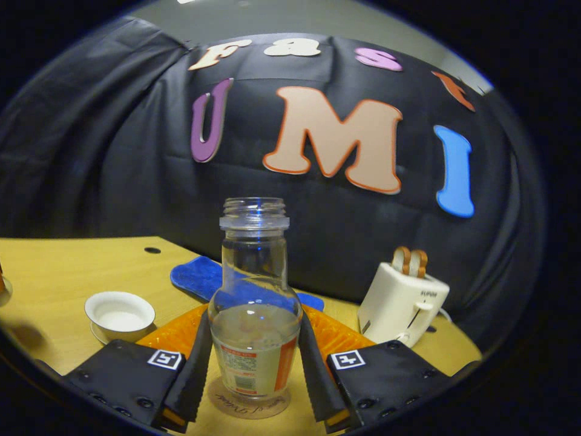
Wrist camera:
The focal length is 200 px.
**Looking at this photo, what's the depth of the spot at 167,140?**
586 millimetres.

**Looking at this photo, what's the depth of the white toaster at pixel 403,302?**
262 millimetres.

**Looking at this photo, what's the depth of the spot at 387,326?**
263 millimetres.

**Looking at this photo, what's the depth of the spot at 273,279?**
105 millimetres.

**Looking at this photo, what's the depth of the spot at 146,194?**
612 millimetres.

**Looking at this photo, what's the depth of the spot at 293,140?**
508 millimetres.

